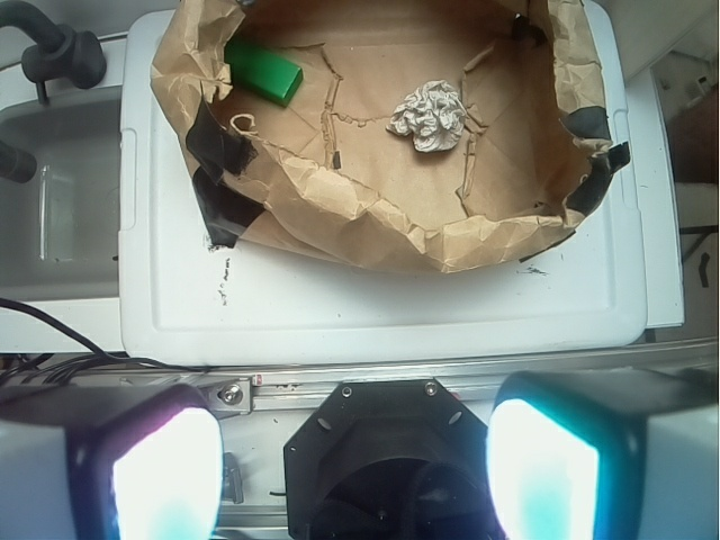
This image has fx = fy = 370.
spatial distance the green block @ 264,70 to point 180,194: 10.9 centimetres
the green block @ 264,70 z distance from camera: 26.3 centimetres
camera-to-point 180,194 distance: 27.1 centimetres
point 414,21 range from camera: 26.7 centimetres
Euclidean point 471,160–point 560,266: 10.2 centimetres
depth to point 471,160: 26.9 centimetres
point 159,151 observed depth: 27.2 centimetres
